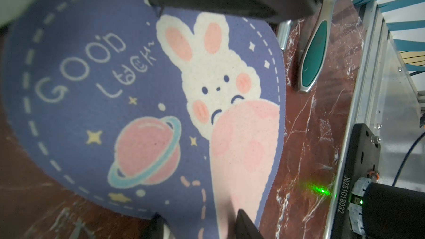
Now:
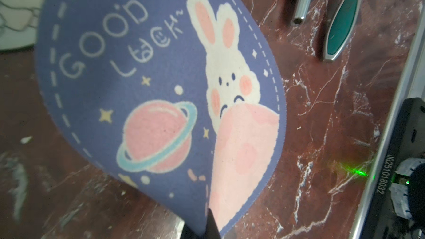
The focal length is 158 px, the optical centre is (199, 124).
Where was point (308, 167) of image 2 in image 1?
[286, 199]
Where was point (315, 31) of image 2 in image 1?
[290, 61]
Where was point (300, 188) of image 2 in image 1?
[279, 222]
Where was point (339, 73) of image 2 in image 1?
[309, 102]
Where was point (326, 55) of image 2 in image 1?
[301, 86]
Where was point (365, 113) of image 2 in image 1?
[328, 139]
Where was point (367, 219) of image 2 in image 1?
[332, 237]
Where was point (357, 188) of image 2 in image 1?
[324, 211]
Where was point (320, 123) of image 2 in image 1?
[295, 153]
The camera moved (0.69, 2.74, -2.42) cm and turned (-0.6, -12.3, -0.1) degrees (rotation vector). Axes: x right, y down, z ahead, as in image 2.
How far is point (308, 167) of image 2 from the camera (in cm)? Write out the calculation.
Match in image 1: (286, 199)
Lens distortion: small, but non-square pixels can throw off triangulation
Depth ≈ 15.9 cm
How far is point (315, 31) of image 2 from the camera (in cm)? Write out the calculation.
Match in image 1: (290, 61)
Lens distortion: small, but non-square pixels can throw off triangulation
Depth ≈ 16.3 cm
